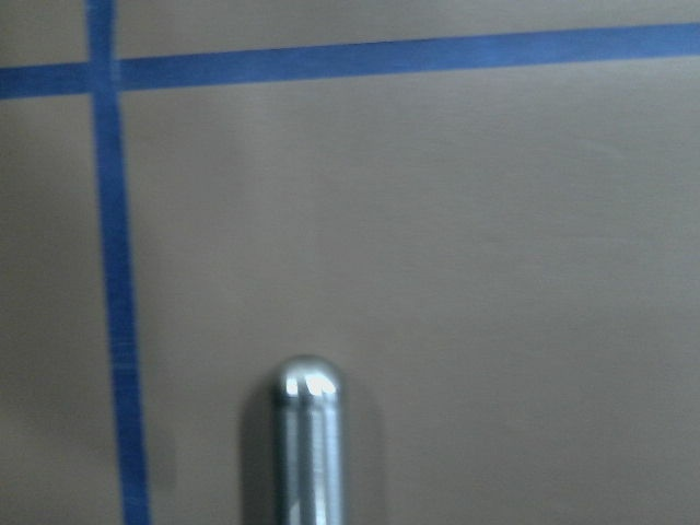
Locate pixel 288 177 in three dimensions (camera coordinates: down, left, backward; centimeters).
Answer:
(-2.8, 2.0, -16.0)

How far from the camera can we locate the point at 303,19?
15.6cm

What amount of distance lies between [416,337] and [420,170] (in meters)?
0.053

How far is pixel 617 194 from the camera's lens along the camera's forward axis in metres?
0.157

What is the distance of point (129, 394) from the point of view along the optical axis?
0.549ft

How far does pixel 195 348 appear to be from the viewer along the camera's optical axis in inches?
6.49

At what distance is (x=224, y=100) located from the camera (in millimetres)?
159

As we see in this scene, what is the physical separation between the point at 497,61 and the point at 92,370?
162 millimetres

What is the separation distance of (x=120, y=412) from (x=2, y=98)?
0.108 metres

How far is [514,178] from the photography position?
15.8 cm

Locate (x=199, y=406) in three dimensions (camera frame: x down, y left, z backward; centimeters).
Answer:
(4.6, 4.9, -16.6)

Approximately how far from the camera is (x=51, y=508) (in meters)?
0.172

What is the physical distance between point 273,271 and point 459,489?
0.307 feet

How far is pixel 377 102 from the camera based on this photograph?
157mm

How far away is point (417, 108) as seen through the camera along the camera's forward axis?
0.515 ft

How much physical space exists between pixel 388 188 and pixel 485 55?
0.163 ft

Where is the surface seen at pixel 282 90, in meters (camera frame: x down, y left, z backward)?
(-0.054, 0.021, -0.158)

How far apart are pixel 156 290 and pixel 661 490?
17.6 cm
